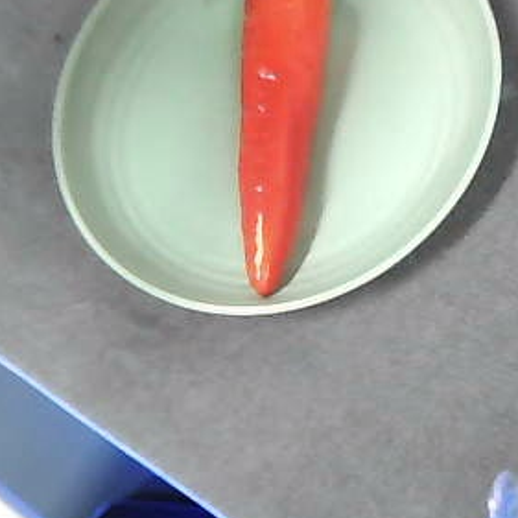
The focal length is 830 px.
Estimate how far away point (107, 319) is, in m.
0.387
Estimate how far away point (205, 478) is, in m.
0.354
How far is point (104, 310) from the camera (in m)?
0.389
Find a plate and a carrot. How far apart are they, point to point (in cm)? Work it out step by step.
Plate: pixel (421, 139), depth ≈ 35.9 cm
Carrot: pixel (275, 98), depth ≈ 34.5 cm
Difference across the image ≈ 6.5 cm
Depth difference = 35.9 - 34.5 = 1.4 cm
Straight-line distance = √(difference across the image² + depth difference²) = √(6.5² + 1.4²) = 6.6 cm
